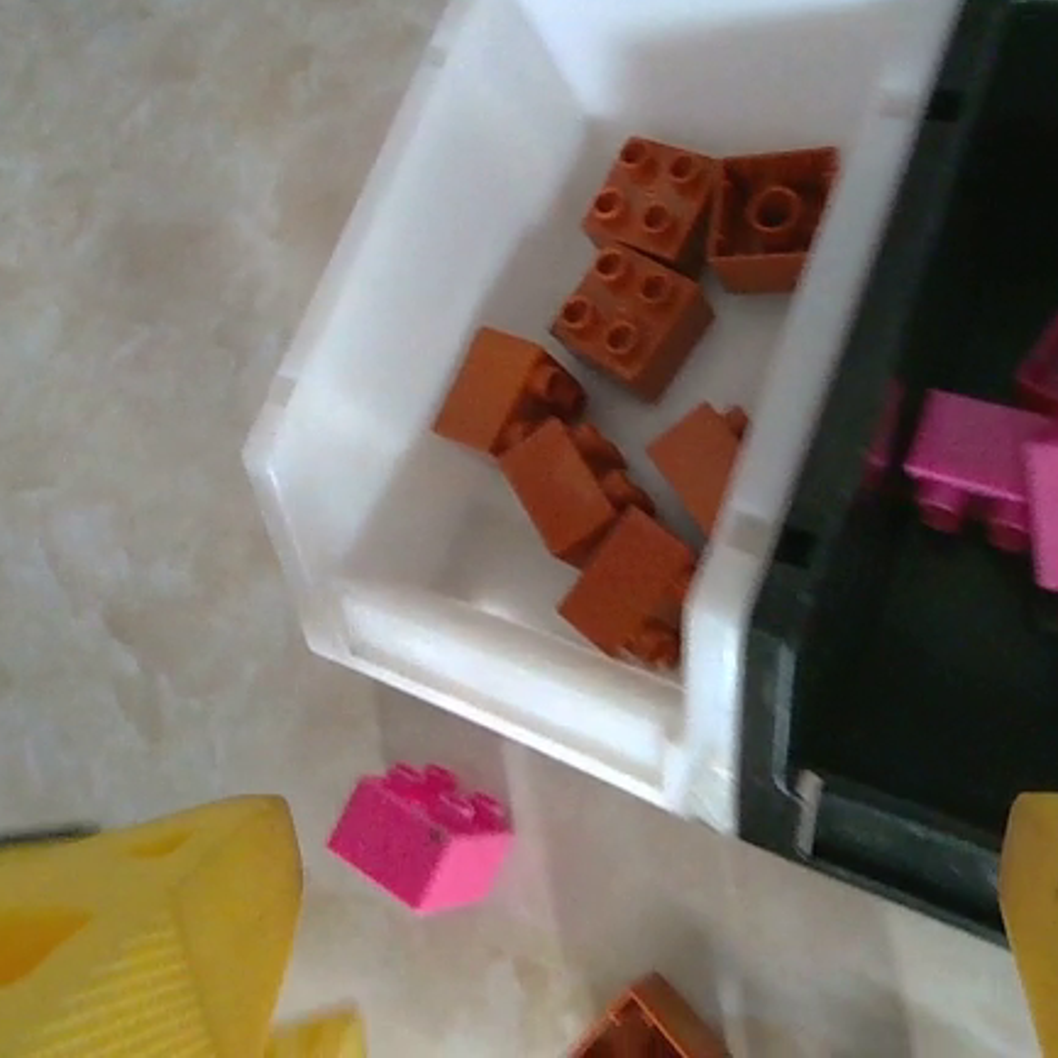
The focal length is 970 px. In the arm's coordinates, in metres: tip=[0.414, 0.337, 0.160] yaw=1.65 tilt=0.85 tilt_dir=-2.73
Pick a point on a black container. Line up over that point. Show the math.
Black container: at (890, 766)
Going straight down, the gripper lands at: (833, 830)
Gap right in the image ≈ 0.007 m
Gap up in the image ≈ 0.014 m
Image right, in the arm's axes = (cos(yaw), sin(yaw)) = (cos(1.65), sin(1.65)) = (-0.079, 0.997)
Image up, in the arm's axes = (-sin(yaw), cos(yaw)) = (-0.997, -0.079)
Move = gap right × image right + gap up × image up = 0.007 × (-0.079, 0.997) + 0.014 × (-0.997, -0.079) = (-0.015, 0.006) m
New position = tip + move = (0.414, 0.337) + (-0.015, 0.006) = (0.399, 0.343) m
Distance to move = √((-0.015)² + 0.006²) = 0.016 m
Lined up to begin with (within 0.02 m)? 0.016 < 0.02, so yes
